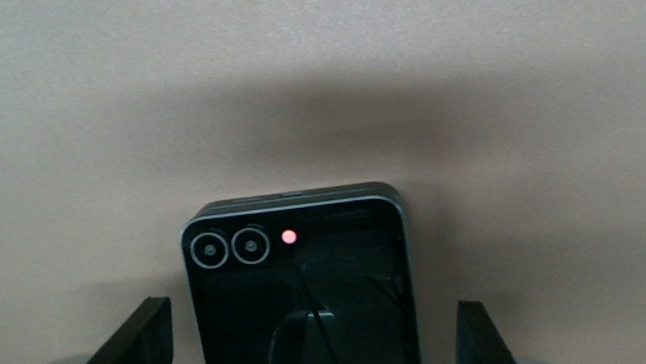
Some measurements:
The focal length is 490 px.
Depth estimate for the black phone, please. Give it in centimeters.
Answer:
The camera is 14.9 centimeters from the black phone.
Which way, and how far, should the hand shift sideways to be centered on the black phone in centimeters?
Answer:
0.2 centimeters left, roughly.
